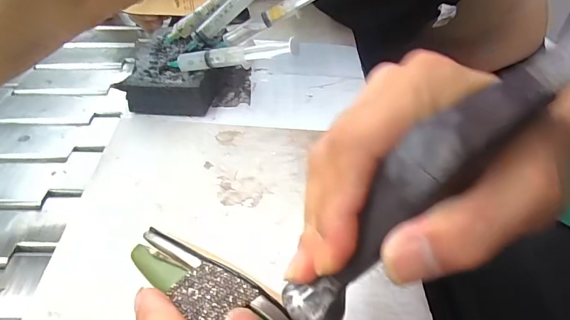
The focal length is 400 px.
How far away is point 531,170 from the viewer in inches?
5.53

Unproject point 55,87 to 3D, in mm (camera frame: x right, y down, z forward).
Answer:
(-310, -98, 534)

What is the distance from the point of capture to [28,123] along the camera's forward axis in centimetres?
46.8

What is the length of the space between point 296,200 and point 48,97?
0.384 meters

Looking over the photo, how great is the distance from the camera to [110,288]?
0.255 meters

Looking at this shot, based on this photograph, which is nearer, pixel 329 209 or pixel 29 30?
pixel 329 209

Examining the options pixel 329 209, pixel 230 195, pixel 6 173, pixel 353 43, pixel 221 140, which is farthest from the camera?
pixel 353 43

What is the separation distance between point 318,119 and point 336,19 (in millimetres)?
209

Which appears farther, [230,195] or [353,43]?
[353,43]

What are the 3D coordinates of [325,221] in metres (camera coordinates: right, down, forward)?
(0.015, 0.023, 0.148)

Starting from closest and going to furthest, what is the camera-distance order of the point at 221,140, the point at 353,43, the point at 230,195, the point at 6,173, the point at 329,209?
the point at 329,209, the point at 230,195, the point at 221,140, the point at 6,173, the point at 353,43

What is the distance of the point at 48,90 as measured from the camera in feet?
1.717

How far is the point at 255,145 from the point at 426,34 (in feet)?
1.084

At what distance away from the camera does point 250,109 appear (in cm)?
39.9

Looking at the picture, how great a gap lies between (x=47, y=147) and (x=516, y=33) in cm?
66.1

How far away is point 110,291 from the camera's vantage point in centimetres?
25.4

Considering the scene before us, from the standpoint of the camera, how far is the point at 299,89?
0.418 metres

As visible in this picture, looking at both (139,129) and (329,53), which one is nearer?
(139,129)

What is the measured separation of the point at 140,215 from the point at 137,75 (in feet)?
0.495

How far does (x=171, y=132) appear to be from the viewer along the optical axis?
0.371 m

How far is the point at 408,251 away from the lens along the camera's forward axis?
0.430 ft

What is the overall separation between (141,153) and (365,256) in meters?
0.255

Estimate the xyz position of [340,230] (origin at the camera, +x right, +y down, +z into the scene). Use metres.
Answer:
(0.020, 0.026, 0.145)
